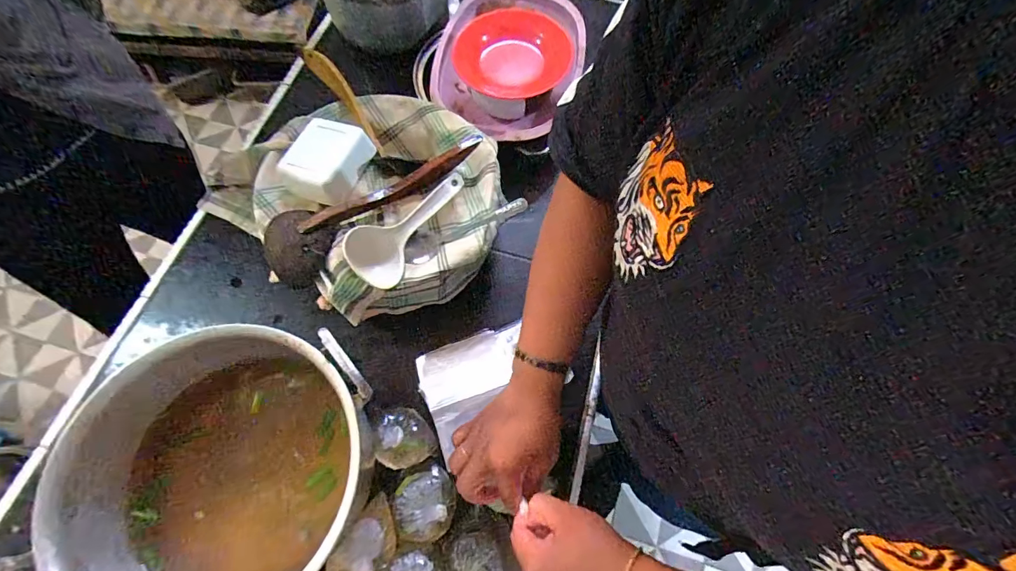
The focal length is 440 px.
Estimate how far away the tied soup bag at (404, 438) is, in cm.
50.7
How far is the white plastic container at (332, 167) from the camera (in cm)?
55.1
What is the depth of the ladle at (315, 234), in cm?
52.4
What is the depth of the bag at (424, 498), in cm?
48.8
